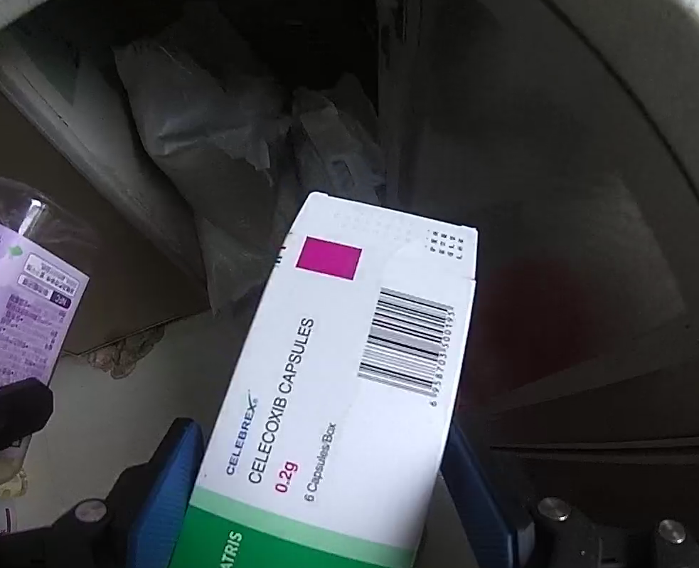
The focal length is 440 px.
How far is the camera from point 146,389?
847mm

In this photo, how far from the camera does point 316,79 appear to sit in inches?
24.10

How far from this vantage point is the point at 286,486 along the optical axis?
9.0 cm

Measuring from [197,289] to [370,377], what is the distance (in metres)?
0.726

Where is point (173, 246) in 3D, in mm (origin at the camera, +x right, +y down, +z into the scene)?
(-274, -61, 640)

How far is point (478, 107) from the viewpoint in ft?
0.978

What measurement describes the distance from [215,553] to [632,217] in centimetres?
20.5

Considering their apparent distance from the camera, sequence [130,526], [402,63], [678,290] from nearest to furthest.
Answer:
[130,526] → [678,290] → [402,63]

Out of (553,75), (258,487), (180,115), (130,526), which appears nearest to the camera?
(130,526)

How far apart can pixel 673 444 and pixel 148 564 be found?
0.784 feet

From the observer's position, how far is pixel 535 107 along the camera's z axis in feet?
0.727

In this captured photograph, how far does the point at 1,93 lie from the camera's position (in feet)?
0.863

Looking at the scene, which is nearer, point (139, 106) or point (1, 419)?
point (1, 419)

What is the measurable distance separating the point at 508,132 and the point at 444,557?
0.762 meters

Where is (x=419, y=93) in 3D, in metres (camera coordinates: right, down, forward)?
(0.072, -0.193, 0.408)

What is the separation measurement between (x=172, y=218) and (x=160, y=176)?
2.88 inches

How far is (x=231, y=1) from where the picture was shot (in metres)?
0.455

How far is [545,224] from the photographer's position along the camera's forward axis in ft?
0.869

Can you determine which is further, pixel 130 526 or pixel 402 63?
pixel 402 63

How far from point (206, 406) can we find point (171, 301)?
0.229m

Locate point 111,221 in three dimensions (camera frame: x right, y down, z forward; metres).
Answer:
(-0.307, -0.085, 0.502)

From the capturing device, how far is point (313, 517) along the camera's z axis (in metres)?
0.086

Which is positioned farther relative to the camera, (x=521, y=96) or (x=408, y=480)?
(x=521, y=96)
